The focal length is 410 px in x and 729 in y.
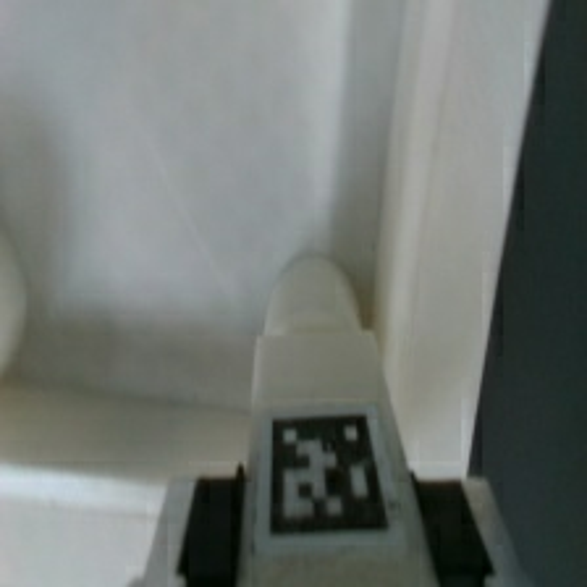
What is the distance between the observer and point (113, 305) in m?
0.138

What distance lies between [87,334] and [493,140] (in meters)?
0.128

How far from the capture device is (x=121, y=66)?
0.402 feet

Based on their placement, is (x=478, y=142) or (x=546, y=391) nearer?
(x=478, y=142)

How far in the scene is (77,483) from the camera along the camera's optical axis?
123mm

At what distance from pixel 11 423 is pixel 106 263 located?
41 millimetres

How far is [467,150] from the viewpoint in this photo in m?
0.099

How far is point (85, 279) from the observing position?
0.447 feet

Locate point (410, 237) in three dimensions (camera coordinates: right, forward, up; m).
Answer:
(0.028, 0.104, 0.007)

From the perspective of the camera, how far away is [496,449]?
0.150 meters

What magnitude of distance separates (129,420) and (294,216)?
6.6 cm

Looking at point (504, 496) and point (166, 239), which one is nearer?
point (166, 239)

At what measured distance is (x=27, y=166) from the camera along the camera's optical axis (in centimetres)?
12.9

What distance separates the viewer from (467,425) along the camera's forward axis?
11.5 centimetres

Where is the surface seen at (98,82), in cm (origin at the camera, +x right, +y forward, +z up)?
(-5.9, 12.3, 3.4)

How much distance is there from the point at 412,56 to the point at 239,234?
6.0cm

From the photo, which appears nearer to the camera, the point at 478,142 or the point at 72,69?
the point at 478,142

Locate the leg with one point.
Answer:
(323, 433)
